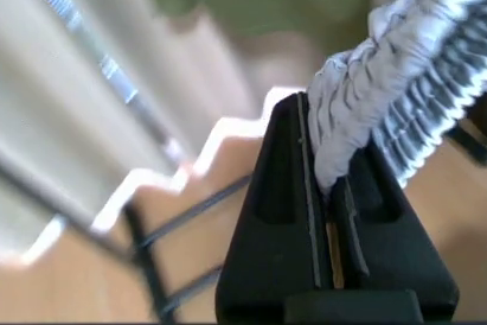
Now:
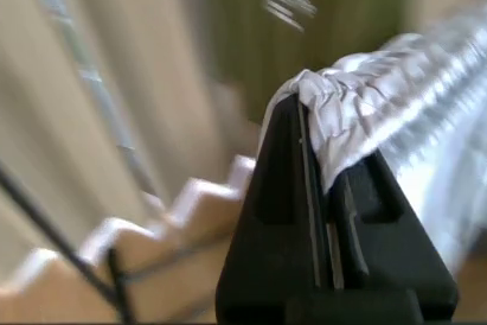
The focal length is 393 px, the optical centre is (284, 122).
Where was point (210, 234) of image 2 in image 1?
[240, 179]
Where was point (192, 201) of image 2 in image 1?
[216, 148]
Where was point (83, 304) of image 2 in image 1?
[105, 267]
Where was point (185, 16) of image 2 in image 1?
out of view
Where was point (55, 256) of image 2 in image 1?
hidden
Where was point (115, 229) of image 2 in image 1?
[135, 187]
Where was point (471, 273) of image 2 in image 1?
out of view
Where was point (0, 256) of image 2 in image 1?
[11, 224]
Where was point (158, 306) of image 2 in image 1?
[187, 264]
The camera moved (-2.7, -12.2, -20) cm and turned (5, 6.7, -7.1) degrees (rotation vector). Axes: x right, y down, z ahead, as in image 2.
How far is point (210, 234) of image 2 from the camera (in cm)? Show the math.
Same point in image 1: (240, 179)
Lens distortion: small
Without the rotation = (240, 179) rotated by (-5, -6.7, 7.1) degrees = (182, 207)
Shift in x = 182 − 210 = -28 px
Pixels from centre = 182 − 284 = -102 px
Depth = (focal length × move right − pixels from centre × move ahead) ÷ shift = (393 × (-2.7) − (-102) × (-20)) ÷ (-28) = (-1061.1 − 2040) ÷ (-28) = -3101.1 ÷ (-28) = 110.8 cm
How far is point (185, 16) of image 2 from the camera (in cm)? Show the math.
Same point in image 1: out of view, so can't triangulate
Depth by eye ≈ 79.0 cm
